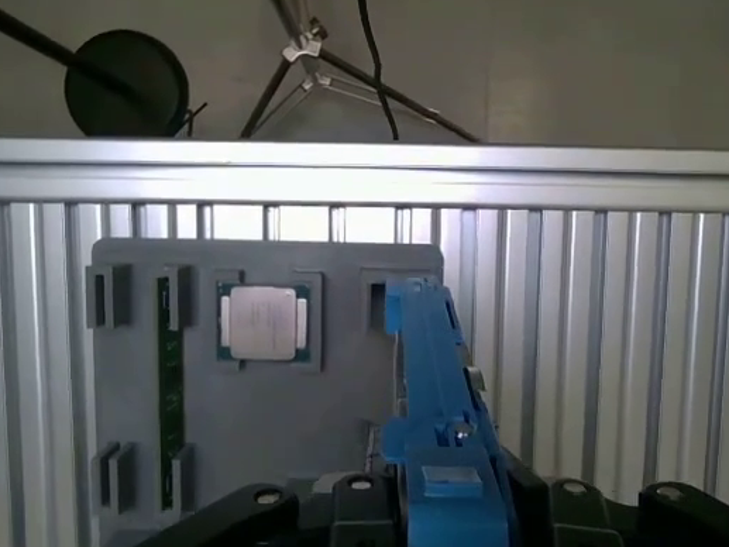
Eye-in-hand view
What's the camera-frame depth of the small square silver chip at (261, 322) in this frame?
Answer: 32 centimeters.
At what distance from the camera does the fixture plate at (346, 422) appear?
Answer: 33 centimeters.
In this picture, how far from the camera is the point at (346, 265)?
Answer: 33 centimeters.
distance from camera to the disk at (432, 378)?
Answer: 17 centimeters.
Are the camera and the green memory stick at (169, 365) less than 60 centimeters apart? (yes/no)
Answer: Yes.
